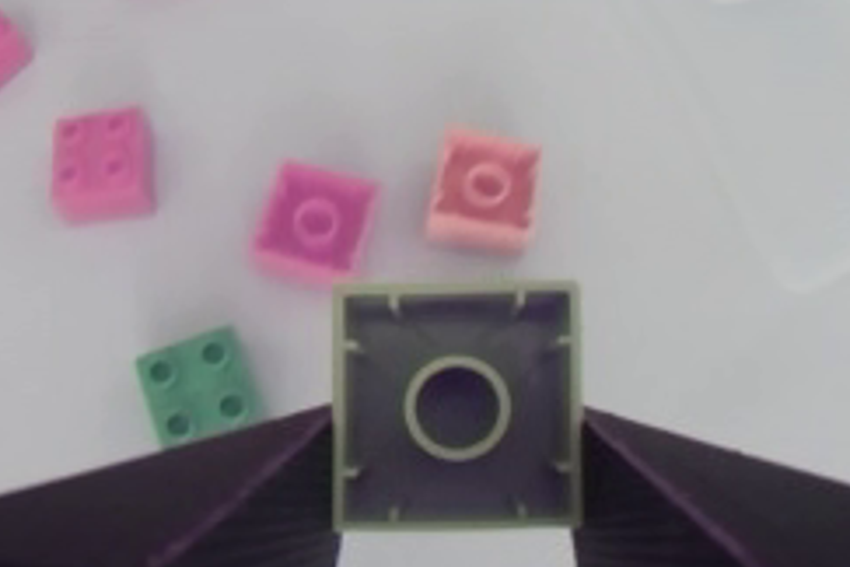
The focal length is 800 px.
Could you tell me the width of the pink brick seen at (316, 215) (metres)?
0.032m
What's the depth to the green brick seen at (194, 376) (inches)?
8.3in
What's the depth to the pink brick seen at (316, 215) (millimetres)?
236mm
